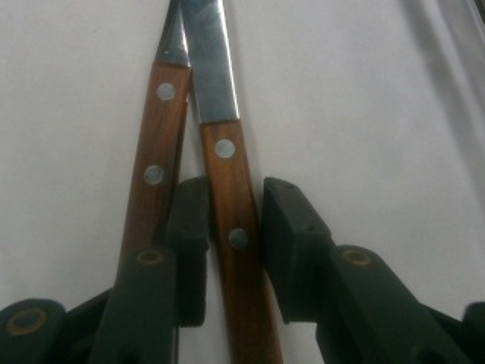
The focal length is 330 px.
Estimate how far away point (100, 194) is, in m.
0.111
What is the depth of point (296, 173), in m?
0.113
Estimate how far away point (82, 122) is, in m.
0.113
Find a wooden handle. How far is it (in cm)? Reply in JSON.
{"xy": [253, 342], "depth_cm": 8.6}
